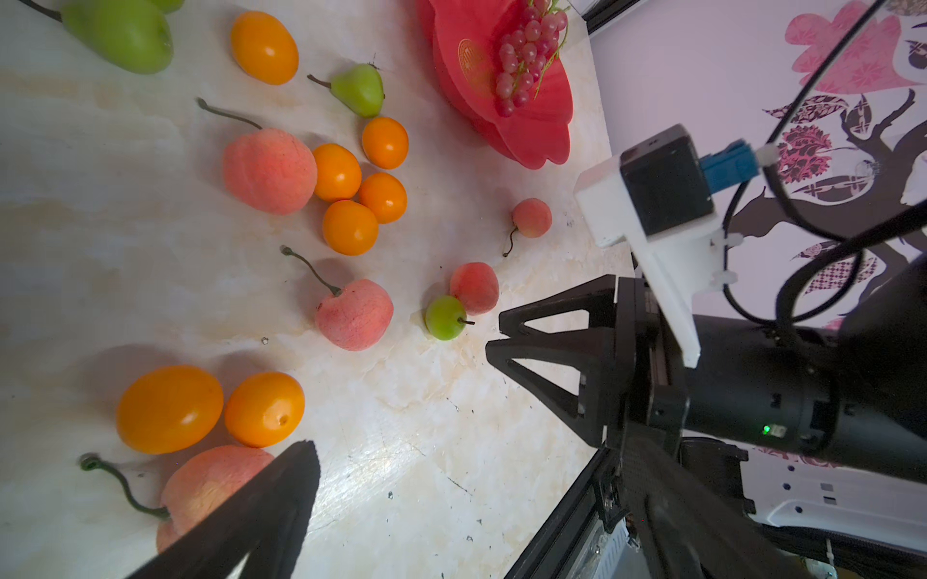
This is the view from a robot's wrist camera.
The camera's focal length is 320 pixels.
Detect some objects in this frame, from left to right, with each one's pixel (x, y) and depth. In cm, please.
green pear: [134, 36], 13.6 cm
orange fruit: [169, 409], 12.4 cm
pink peach: [211, 476], 12.5 cm
orange fruit: [261, 46], 17.1 cm
orange fruit: [266, 408], 14.7 cm
pink peach: [271, 171], 15.4 cm
orange fruit: [339, 177], 19.2 cm
orange fruit: [350, 228], 19.1 cm
green pear: [360, 89], 21.6 cm
orange fruit: [383, 193], 21.3 cm
orange fruit: [385, 141], 22.3 cm
red plastic bowl: [464, 36], 35.0 cm
pink peach: [476, 285], 26.0 cm
pink grape bunch: [526, 53], 37.2 cm
pink peach: [532, 217], 33.9 cm

